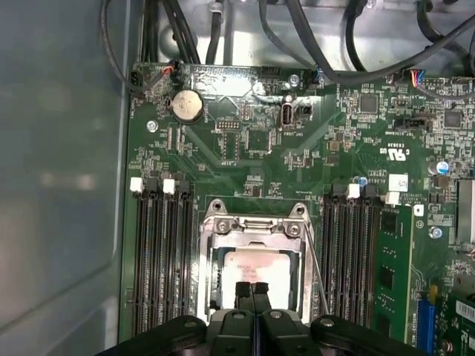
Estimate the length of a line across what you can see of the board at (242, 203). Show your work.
Real size ≈ 22.4 cm
Opposite edges: (125, 201), (456, 208)
Apparent size = √((456 - 125)² + (208 - 201)²) = 331 px
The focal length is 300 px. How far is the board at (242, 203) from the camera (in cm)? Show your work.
Depth = focal length · real size / apparent size = 300 · 22.4 / 331 = 20.3 cm
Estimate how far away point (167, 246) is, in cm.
19.6
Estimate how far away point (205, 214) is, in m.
0.198
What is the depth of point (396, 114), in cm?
19.9
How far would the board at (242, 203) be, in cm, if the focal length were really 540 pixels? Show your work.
Depth = focal length · real size / apparent size = 540 · 22.4 / 331 = 36.5 cm
